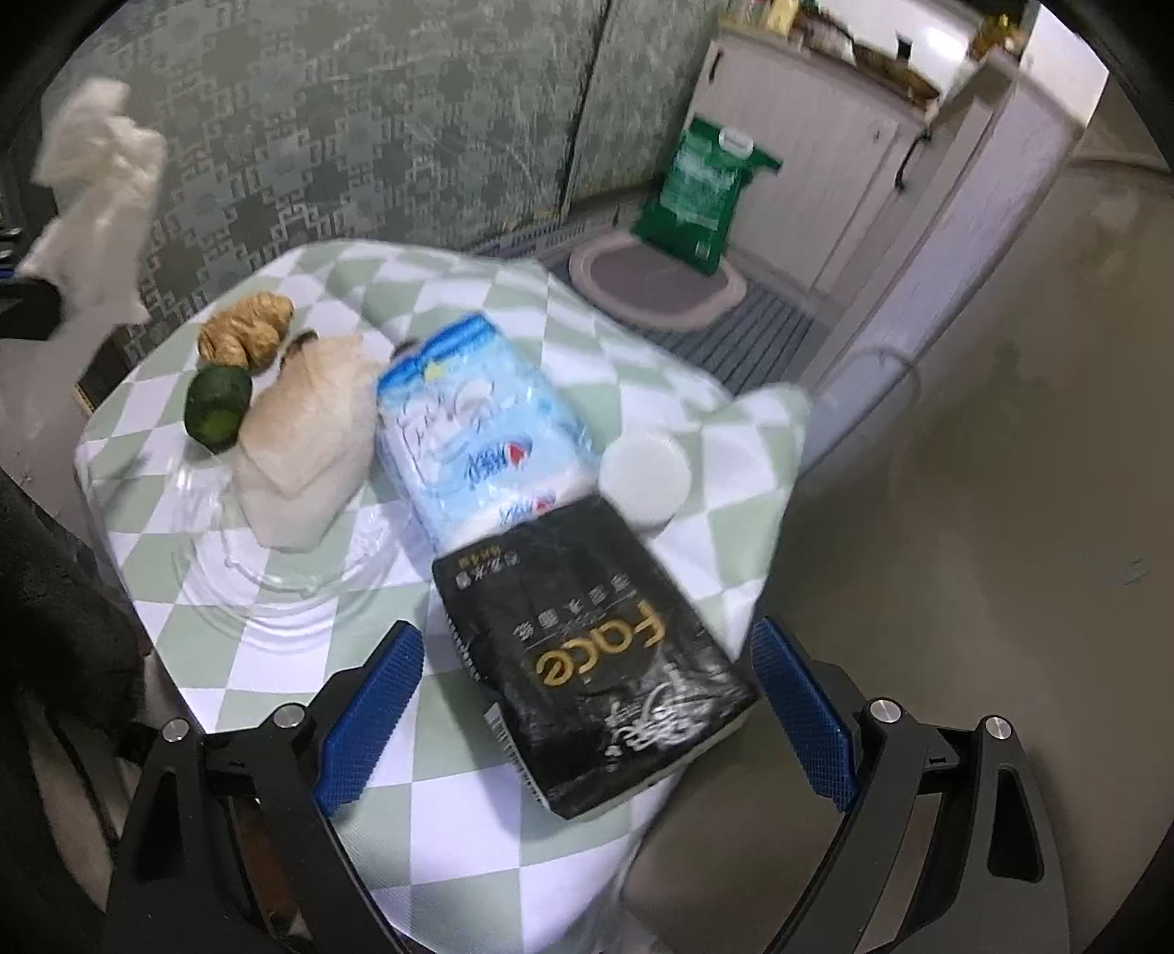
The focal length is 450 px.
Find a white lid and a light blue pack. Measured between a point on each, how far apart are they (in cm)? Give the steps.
White lid: at (646, 470), depth ≈ 14.2 cm
Light blue pack: at (478, 441), depth ≈ 12.7 cm
Difference across the image ≈ 5.1 cm
Depth difference = 14.2 − 12.7 = 1.5 cm
Straight-line distance = √(difference across the image² + depth difference²) = √(5.1² + 1.5²) = 5.3 cm
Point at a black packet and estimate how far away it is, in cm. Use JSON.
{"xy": [595, 661], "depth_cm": 9.5}
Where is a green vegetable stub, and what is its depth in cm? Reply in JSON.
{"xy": [217, 415], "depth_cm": 12.2}
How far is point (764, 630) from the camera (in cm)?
10.1
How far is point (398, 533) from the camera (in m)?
0.132
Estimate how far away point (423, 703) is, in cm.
10.8
